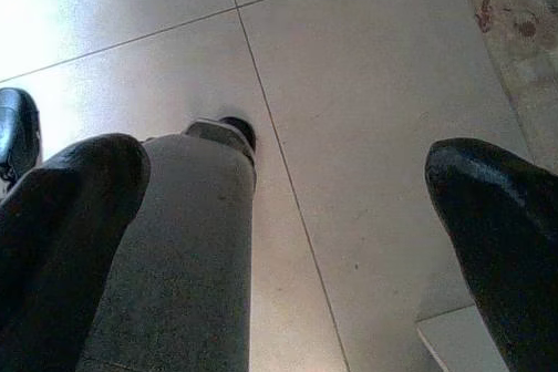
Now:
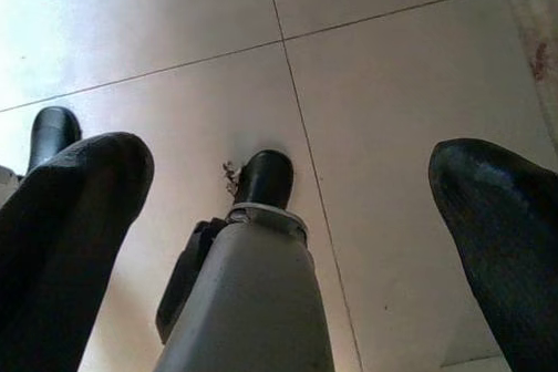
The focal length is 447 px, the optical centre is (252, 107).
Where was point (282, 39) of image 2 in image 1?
[236, 6]
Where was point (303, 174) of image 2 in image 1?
[266, 139]
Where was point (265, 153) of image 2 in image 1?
[226, 120]
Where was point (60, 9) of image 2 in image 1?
out of view
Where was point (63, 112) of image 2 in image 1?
[19, 93]
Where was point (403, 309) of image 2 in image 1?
[374, 266]
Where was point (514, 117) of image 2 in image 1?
[466, 69]
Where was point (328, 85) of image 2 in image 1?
[284, 49]
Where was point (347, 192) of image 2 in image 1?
[310, 153]
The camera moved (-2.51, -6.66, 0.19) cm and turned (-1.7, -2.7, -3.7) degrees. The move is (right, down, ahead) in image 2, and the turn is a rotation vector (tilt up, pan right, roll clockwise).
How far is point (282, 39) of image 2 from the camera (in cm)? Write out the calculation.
Match in image 1: (236, 6)
Lens distortion: small
With the camera's turn undone = (236, 6) rotated by (1.7, 2.7, 3.7) degrees = (264, -8)
Disparity in y = -8 - 39 = -47 px
Pixels from centre = -8 - 107 = -115 px
Depth = (focal length * move down - pixels from centre * move ahead) / disparity = (447 * (-6.66) - (-115) * 0.19) / (-47) = (-2977.02 - (-21.85)) / (-47) = -2955.17 / (-47) = 62.9 cm
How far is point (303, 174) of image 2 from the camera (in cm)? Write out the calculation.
Match in image 1: (266, 139)
Lens distortion: small
With the camera's turn undone = (266, 139) rotated by (1.7, 2.7, 3.7) degrees = (285, 127)
Disparity in y = 127 - 174 = -47 px
Pixels from centre = 127 - 107 = 20 px
Depth = (focal length * move down - pixels from centre * move ahead) / disparity = (447 * (-6.66) - 20 * 0.19) / (-47) = (-2977.02 - 3.8) / (-47) = -2980.82 / (-47) = 63.4 cm
